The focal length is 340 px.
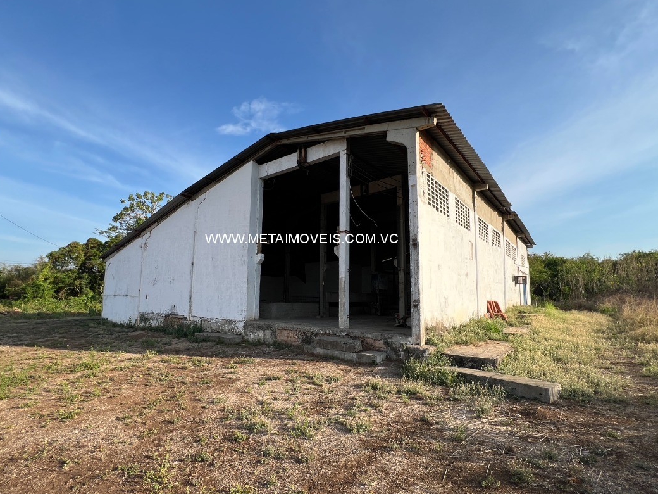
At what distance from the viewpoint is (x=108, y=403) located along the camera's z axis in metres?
3.93

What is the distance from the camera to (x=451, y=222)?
28.4ft

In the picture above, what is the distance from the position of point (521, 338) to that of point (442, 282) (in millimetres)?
2111

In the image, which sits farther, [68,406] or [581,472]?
[68,406]

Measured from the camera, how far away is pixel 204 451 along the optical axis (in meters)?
2.74

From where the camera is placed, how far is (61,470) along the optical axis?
2.42m

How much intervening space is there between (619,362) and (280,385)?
225 inches

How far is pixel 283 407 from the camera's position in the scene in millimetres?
3858

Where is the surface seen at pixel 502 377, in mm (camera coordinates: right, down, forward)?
(2201, 1671, 4477)

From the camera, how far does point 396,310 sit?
47.5 feet

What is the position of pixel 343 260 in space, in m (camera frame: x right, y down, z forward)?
(0.27, 0.29, 7.10)

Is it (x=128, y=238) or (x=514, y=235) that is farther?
(x=514, y=235)

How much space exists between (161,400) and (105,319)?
534 inches

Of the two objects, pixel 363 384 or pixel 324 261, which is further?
pixel 324 261

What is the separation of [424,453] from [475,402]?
1441 millimetres

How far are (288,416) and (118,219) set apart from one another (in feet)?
94.7

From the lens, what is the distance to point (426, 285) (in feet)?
21.6

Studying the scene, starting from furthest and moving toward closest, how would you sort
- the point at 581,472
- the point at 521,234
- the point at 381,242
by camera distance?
the point at 521,234
the point at 381,242
the point at 581,472

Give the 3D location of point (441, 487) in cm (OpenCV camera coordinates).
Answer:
(75, 163, 231)

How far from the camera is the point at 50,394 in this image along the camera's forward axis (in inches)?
168

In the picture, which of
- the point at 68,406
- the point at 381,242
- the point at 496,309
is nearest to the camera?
the point at 68,406

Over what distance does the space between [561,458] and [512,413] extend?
992 mm

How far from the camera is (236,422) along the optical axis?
11.2ft
